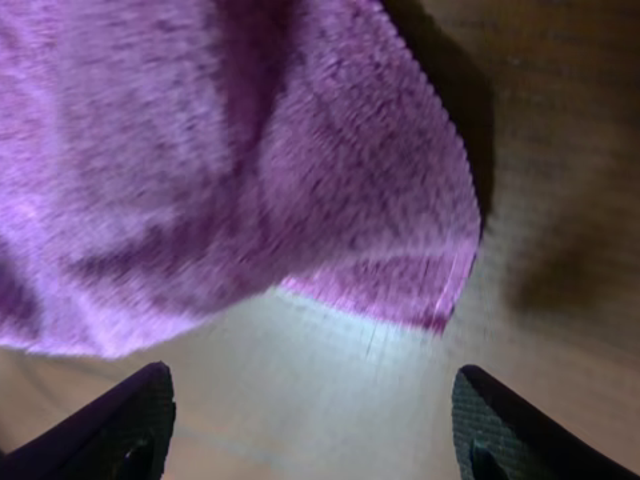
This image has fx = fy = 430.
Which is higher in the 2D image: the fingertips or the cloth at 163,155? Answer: In the 2D image, the cloth at 163,155 appears higher than the fingertips.
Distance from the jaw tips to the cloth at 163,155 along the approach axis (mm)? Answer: I'd say 38 millimetres.
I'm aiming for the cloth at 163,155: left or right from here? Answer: Confirmed: left.
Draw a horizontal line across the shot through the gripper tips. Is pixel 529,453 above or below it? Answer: In the shot, pixel 529,453 is below the gripper tips.
